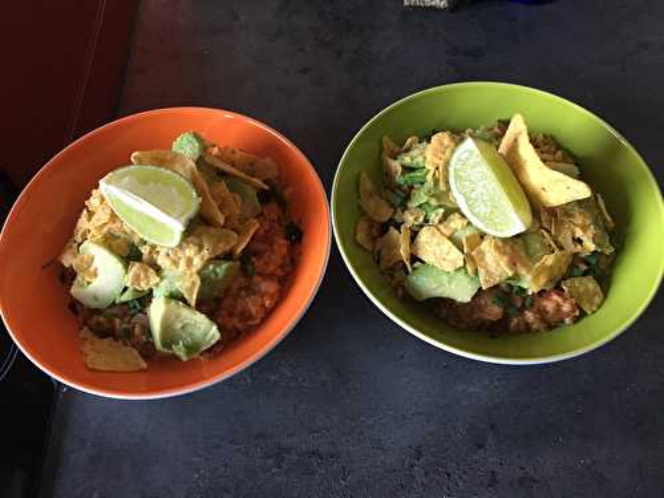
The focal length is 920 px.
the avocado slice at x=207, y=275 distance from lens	520 millimeters.
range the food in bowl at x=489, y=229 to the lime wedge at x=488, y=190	22 millimeters.
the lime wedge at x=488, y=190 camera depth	506 millimeters.
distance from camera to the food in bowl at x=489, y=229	511 millimeters.
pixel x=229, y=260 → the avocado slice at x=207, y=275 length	17 millimeters.
